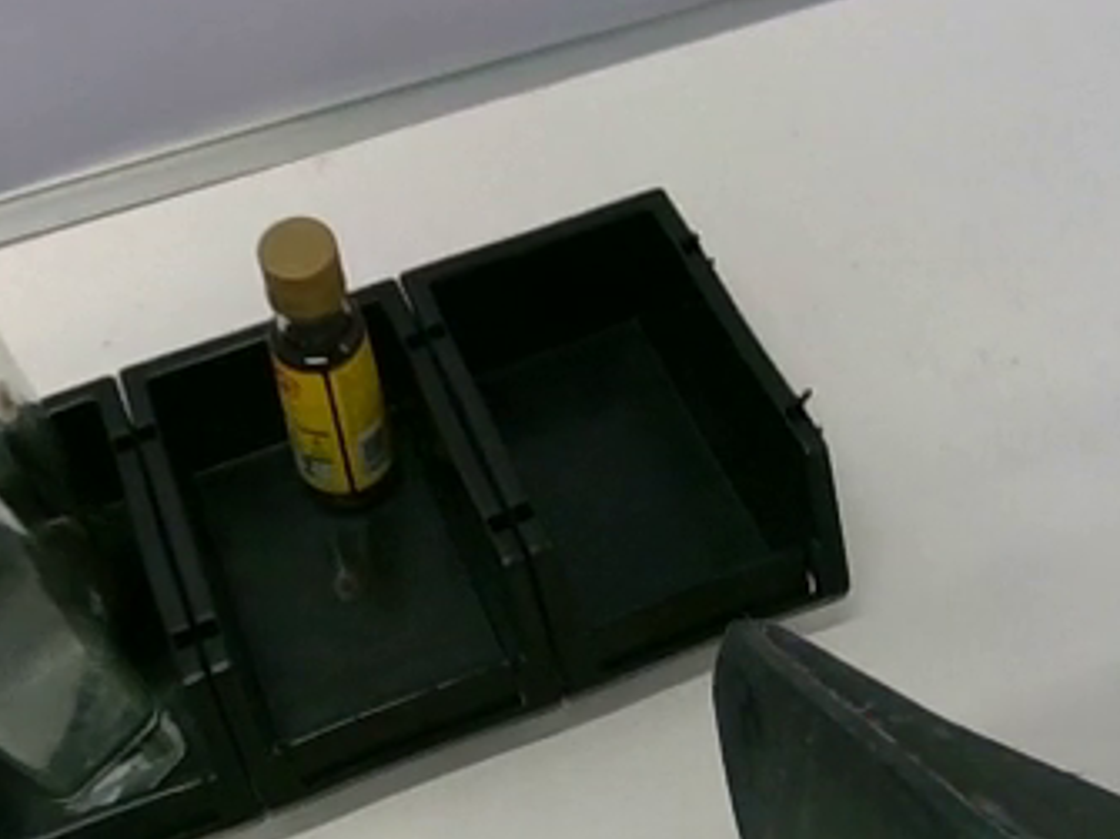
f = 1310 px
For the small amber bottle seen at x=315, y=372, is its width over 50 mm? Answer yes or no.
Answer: no
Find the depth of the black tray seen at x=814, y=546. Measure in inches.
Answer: That's 19.8 in.
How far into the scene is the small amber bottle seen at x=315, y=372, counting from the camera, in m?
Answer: The small amber bottle seen at x=315, y=372 sits about 0.490 m away.
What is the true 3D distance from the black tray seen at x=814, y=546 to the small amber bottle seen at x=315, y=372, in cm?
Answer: Looks like 20.2 cm.
